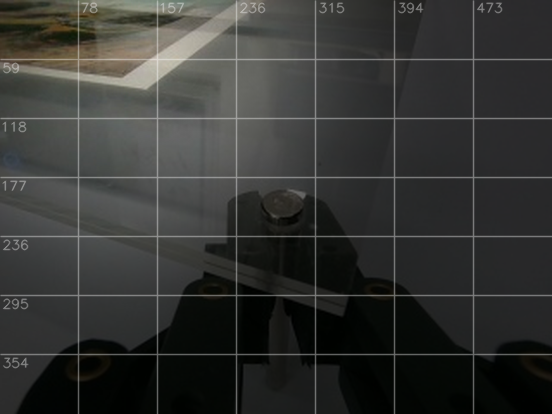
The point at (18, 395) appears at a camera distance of 11.0 centimetres.
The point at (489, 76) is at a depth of 18.4 centimetres.
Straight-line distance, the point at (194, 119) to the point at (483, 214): 12.2 centimetres.
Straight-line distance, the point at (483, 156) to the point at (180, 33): 13.3 centimetres.
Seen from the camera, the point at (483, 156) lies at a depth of 15.7 centimetres.
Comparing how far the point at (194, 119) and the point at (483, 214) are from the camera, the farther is the point at (194, 119).
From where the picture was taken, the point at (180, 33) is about 15.4 centimetres away.
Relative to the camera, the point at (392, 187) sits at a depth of 14.8 centimetres.
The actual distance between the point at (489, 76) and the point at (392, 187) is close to 8.5 centimetres.
